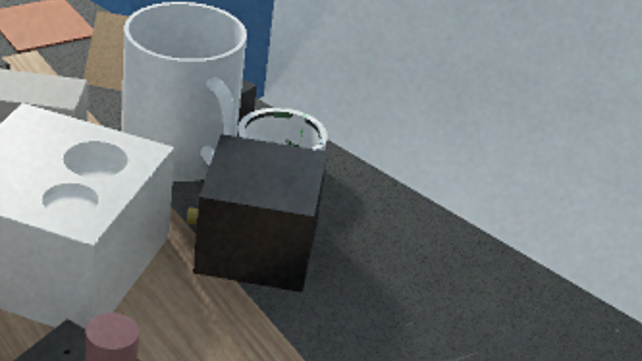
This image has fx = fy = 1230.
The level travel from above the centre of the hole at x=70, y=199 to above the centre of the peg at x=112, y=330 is 12 cm.
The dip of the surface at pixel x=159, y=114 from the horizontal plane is 90 degrees.
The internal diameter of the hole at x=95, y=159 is 4 cm.
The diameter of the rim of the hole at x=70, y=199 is 4 cm.
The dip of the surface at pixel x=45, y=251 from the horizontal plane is 90 degrees.
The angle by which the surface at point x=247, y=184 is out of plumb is 90 degrees.
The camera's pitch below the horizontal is 35 degrees.
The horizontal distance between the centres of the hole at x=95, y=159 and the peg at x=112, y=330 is 17 cm.
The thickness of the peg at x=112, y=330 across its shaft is 3 cm.
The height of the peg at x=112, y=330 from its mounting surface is 5 cm.
